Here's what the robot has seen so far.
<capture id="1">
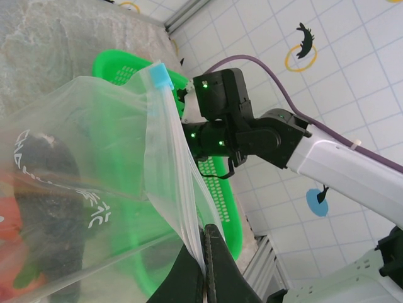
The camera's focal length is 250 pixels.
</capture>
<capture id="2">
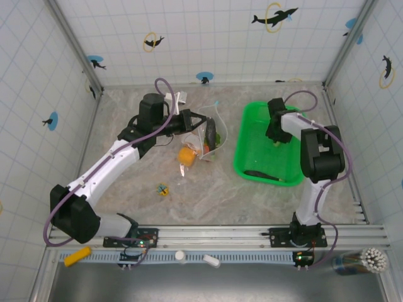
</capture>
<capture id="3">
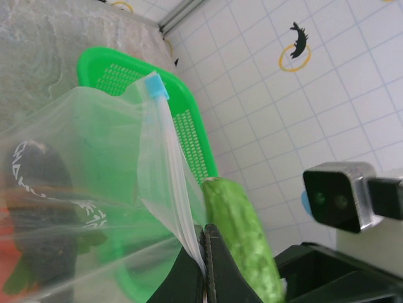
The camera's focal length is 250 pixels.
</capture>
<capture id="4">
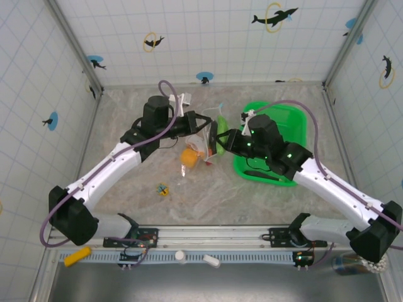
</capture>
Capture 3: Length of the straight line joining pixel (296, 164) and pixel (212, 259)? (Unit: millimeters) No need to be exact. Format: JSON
{"estimate_mm": 666}

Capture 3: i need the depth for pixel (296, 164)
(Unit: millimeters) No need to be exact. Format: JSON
{"estimate_mm": 680}

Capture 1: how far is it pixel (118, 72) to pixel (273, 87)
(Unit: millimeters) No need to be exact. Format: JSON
{"estimate_mm": 448}

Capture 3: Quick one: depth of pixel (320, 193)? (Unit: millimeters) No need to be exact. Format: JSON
{"estimate_mm": 172}

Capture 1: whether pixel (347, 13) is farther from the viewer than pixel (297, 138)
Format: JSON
{"estimate": true}

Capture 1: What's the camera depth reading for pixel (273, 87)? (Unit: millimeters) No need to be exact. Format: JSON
{"estimate_mm": 686}

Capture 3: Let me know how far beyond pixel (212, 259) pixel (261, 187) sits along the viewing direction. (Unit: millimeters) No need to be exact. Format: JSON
{"estimate_mm": 675}

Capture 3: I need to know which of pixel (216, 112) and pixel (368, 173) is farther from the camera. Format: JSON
{"estimate": "pixel (216, 112)"}

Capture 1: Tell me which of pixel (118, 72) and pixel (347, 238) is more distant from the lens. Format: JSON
{"estimate": "pixel (347, 238)"}

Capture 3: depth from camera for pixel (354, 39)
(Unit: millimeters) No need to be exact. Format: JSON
{"estimate_mm": 564}

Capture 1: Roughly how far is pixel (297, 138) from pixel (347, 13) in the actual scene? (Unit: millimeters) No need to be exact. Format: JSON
{"estimate_mm": 468}

